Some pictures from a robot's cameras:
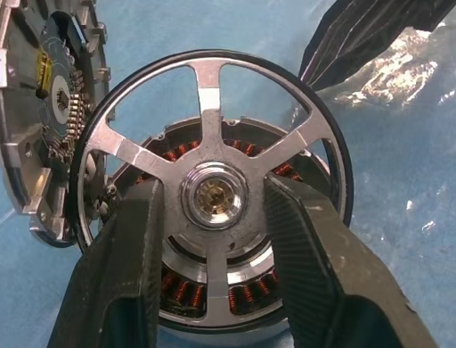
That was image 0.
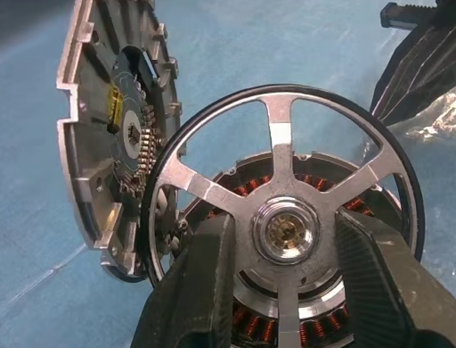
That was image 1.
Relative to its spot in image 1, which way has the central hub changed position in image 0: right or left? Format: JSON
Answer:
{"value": "left"}
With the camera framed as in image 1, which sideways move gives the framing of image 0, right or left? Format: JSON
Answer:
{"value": "right"}
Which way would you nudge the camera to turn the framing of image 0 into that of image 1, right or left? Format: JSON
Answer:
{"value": "left"}
